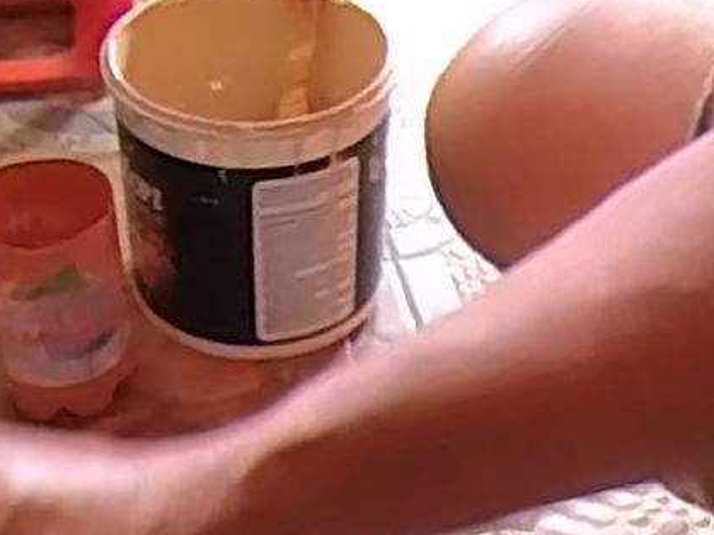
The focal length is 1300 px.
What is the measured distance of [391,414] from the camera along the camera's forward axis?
35.1 cm

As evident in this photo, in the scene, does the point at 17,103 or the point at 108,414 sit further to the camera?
the point at 17,103

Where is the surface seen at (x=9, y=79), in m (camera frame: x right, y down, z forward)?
(-0.298, -0.161, 1.115)

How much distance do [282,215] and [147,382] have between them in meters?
0.154

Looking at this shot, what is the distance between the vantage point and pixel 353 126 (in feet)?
2.530

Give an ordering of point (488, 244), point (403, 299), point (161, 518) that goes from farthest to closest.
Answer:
1. point (403, 299)
2. point (488, 244)
3. point (161, 518)

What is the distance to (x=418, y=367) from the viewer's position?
35.6cm

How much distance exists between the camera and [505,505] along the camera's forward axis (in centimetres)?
37.2

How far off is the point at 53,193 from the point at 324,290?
18.1 centimetres

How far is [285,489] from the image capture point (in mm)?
348

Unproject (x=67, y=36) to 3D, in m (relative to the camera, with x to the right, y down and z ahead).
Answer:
(-0.267, -0.213, 1.203)

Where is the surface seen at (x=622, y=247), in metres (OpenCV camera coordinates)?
(0.074, -0.005, 0.359)

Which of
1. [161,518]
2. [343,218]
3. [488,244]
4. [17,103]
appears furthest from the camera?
[17,103]

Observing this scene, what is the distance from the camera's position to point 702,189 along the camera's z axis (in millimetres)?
354

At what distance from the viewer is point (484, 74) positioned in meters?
0.498

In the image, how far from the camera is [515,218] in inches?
19.87

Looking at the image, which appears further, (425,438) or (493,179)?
(493,179)

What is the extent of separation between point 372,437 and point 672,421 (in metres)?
0.086

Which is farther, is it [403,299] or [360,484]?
[403,299]

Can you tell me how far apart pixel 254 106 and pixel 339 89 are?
0.256 feet

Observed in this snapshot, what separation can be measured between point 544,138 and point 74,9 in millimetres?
821

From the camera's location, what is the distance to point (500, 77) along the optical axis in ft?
1.618

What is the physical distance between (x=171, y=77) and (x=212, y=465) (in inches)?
22.85
